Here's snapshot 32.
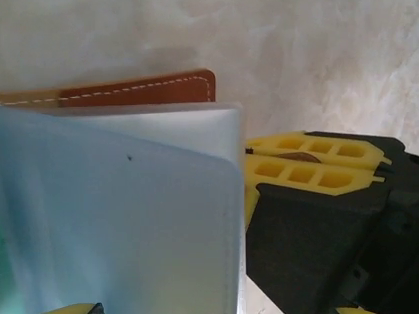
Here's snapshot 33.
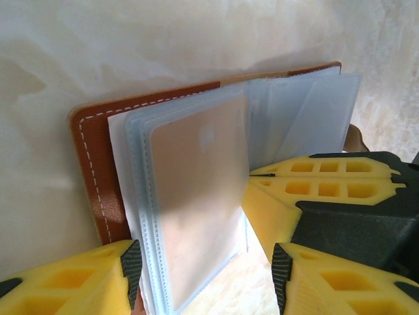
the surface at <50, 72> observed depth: 0.069 metres
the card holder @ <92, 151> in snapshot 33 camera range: 0.078 metres
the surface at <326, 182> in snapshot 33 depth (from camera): 0.109 metres
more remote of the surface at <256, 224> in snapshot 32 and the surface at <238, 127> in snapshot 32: The surface at <256, 224> in snapshot 32
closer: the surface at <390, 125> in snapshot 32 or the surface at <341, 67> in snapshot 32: The surface at <341, 67> in snapshot 32
